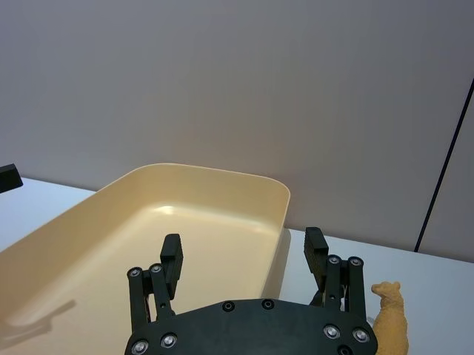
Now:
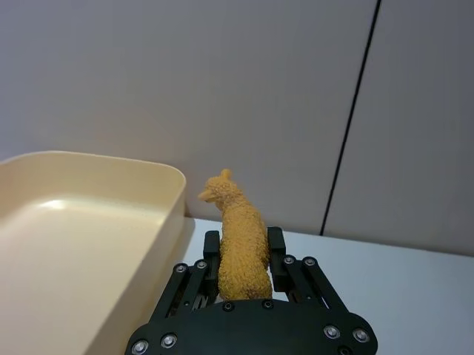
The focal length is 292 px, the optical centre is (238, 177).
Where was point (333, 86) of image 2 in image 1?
[439, 106]
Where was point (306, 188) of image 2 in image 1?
[403, 204]
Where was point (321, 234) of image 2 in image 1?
[416, 250]
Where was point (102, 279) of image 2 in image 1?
[217, 277]
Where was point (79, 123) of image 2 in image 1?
[193, 139]
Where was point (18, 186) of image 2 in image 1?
[139, 192]
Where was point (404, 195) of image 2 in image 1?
out of view
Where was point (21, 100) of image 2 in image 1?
[147, 120]
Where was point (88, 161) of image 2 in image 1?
[197, 172]
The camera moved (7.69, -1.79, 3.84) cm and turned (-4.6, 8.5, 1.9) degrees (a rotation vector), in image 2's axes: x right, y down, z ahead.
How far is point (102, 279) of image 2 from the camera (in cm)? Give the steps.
Same point in image 1: (217, 277)
Lens distortion: small
With the camera's turn undone = (217, 277) rotated by (4.6, -8.5, -1.9) degrees = (177, 255)
Shift in x = 177 - 102 = 75 px
Pixels from centre = 177 - 238 = -61 px
Depth = (focal length · move right - pixels from centre · move ahead) / shift = (292 · 7.69 - (-61) · 3.84) / 75 = (2245.48 - (-234.24)) / 75 = 2479.72 / 75 = 33.1 cm
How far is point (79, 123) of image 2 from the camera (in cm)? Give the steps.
Same point in image 1: (193, 139)
Lens distortion: small
With the camera's turn undone = (193, 139) rotated by (4.6, -8.5, -1.9) degrees = (145, 115)
Shift in x = 145 - 79 = 66 px
Pixels from centre = 145 - 238 = -93 px
Depth = (focal length · move right - pixels from centre · move ahead) / shift = (292 · 7.69 - (-93) · 3.84) / 66 = (2245.48 - (-357.12)) / 66 = 2602.6 / 66 = 39.4 cm
